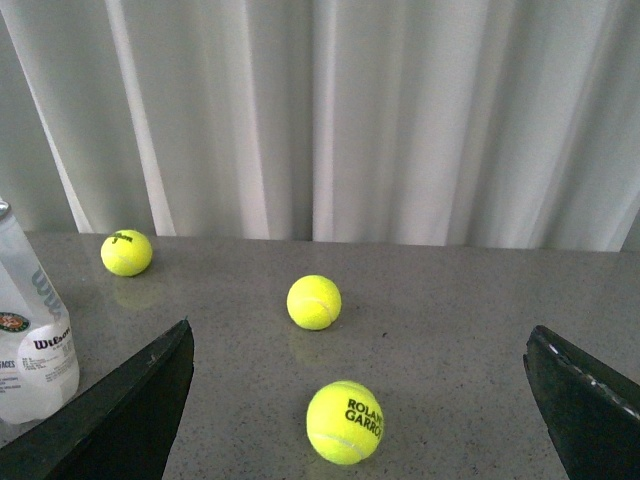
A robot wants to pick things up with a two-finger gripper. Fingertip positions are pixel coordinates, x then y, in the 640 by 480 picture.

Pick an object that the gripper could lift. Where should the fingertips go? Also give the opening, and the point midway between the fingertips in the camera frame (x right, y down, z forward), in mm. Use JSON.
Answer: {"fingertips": [[278, 307], [348, 310]], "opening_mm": 86, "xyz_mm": [-9, 78, 489]}

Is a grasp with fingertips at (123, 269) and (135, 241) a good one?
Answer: Yes

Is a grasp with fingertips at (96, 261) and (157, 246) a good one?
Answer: Yes

